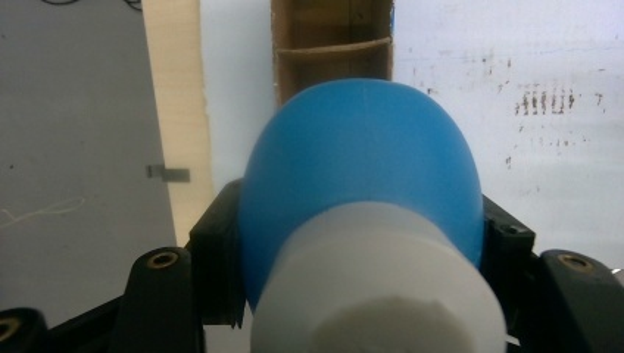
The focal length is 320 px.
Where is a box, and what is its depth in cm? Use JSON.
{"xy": [331, 33], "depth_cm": 41.2}
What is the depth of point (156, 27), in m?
0.45
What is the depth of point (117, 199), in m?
1.21
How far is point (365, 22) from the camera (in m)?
0.40
